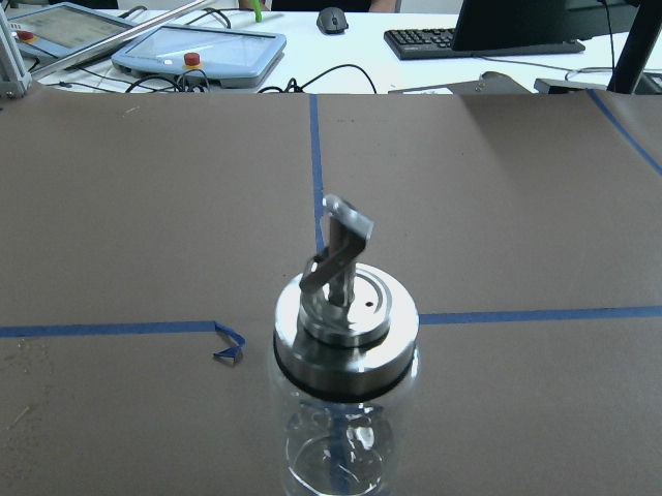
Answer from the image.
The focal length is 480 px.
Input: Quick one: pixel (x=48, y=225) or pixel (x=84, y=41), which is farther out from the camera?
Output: Pixel (x=84, y=41) sits farther back.
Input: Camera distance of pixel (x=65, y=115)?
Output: The depth is 60.0 cm.
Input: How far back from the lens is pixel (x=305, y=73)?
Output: The camera is 95.8 cm from pixel (x=305, y=73).
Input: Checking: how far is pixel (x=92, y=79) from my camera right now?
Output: It's 89.5 cm away.
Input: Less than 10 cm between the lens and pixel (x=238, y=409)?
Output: no
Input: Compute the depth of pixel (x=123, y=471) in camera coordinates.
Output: Around 28.5 cm.
